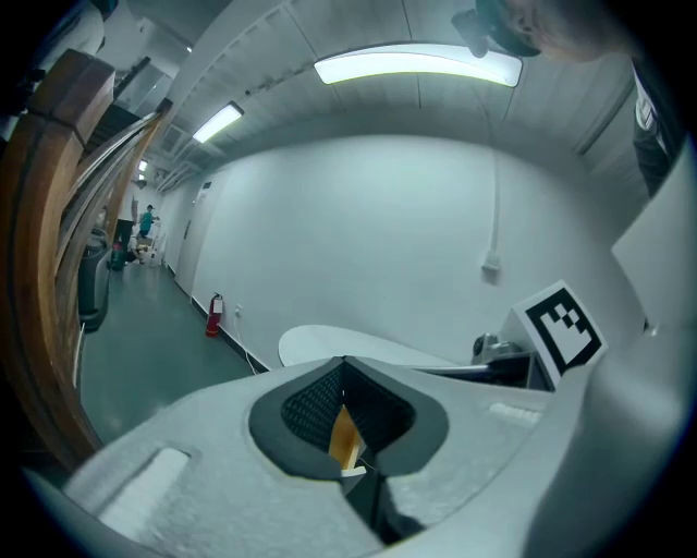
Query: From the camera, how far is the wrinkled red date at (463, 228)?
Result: I can't tell, because I don't see any wrinkled red date.
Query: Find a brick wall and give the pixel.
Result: This image doesn't seem to have a brick wall in it.
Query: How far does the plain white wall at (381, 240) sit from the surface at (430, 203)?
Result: 15.7 inches
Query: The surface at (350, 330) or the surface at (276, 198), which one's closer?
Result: The surface at (350, 330)
